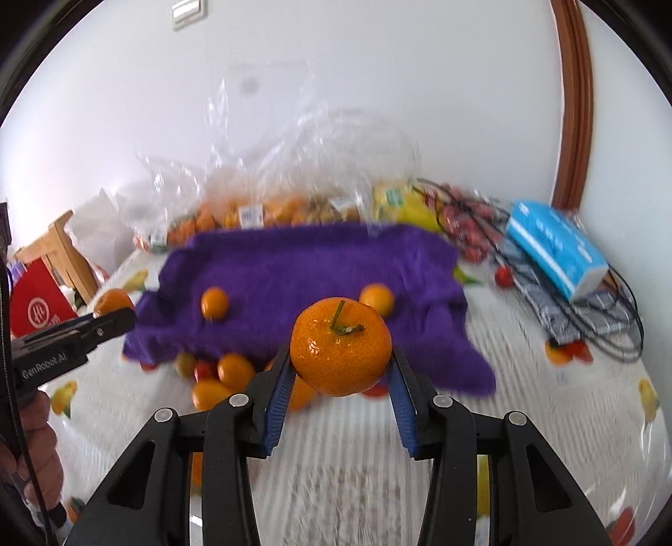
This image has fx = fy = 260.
The point at [438, 215] — depth?
A) 77 cm B) 362 cm C) 35 cm D) 166 cm
Answer: C
Could you estimate how far the point at [182, 276] is from the camera?
A) 108 cm B) 30 cm C) 204 cm D) 57 cm
Answer: B
Tell me if the point at [449, 165] is nearer to the camera than 100 cm.
A) Yes B) No
Answer: A
How far is the point at [471, 480] from me, looking through this camera?
A) 4 cm B) 3 cm
Answer: A
Distance between the point at [425, 181] and the point at [511, 125] please
A) 11 cm B) 49 cm C) 24 cm
Answer: C
In terms of distance to the camera, which is greater: the point at [242, 447] or the point at [511, 125]?
A) the point at [511, 125] B) the point at [242, 447]
Answer: A
Compute the depth of the point at [425, 181] in camera coordinates.
A) 23 cm B) 46 cm
Answer: B
